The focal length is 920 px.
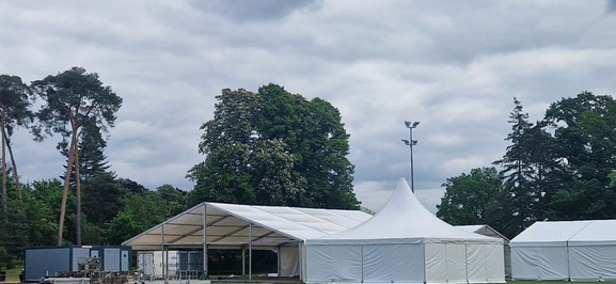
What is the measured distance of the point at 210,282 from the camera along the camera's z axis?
45.7 metres

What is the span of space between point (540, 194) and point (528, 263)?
25721mm

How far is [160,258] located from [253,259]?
21.0ft

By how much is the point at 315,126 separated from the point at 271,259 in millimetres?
14560

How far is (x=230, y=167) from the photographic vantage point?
223 feet

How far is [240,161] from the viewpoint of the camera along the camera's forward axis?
67694 mm

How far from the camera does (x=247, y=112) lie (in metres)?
72.1

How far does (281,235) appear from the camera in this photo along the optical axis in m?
43.0

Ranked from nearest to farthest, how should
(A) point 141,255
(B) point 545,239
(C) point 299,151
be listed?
1. (B) point 545,239
2. (A) point 141,255
3. (C) point 299,151

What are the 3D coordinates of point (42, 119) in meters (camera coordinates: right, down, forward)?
(-19.58, -1.70, 66.48)

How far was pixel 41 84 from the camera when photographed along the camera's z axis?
218ft

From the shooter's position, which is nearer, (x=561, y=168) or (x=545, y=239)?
(x=545, y=239)

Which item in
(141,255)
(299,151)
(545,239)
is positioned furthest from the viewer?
(299,151)

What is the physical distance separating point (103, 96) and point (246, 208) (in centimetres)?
2536

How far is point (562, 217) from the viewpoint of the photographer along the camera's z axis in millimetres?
68446

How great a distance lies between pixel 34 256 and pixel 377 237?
17552 millimetres

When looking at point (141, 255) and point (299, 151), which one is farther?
point (299, 151)

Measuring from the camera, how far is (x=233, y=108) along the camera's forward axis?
7236 cm

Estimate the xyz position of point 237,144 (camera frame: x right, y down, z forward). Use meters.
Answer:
(-5.26, 0.20, 68.31)

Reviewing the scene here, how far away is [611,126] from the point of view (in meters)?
70.5

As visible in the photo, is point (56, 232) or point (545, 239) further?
point (56, 232)

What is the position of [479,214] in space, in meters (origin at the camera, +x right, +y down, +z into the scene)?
(14.21, 6.02, 78.42)

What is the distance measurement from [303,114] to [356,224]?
983 inches
